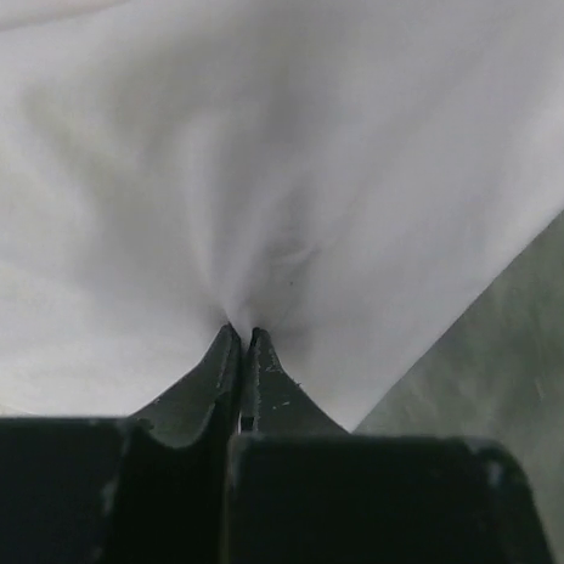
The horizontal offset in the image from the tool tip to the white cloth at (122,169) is thirty-four millimetres left.
